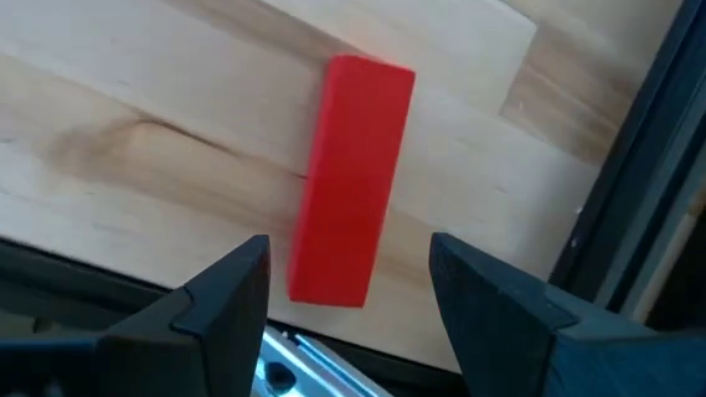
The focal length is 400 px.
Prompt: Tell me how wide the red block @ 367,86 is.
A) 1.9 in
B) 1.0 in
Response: B) 1.0 in

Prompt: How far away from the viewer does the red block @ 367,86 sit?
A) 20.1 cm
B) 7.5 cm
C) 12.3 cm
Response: C) 12.3 cm

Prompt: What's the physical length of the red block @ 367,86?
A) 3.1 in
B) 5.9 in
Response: A) 3.1 in

